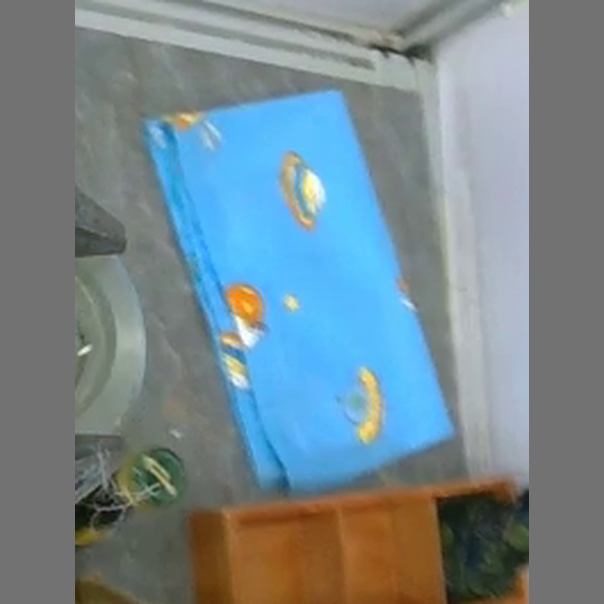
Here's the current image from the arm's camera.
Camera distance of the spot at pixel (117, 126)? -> 60.3 centimeters.
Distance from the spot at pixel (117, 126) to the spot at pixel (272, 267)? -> 14.5 centimeters.
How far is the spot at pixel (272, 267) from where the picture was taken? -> 64.1 centimeters.
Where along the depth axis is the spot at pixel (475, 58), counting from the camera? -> 78.0 centimeters.
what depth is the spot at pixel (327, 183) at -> 68.8 centimeters.
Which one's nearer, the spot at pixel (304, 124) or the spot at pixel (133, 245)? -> The spot at pixel (133, 245).
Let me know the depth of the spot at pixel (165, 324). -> 59.2 centimeters.
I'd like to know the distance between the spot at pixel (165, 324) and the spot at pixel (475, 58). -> 37.4 centimeters.
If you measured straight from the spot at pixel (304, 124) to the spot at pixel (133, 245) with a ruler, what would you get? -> 17.7 centimeters.
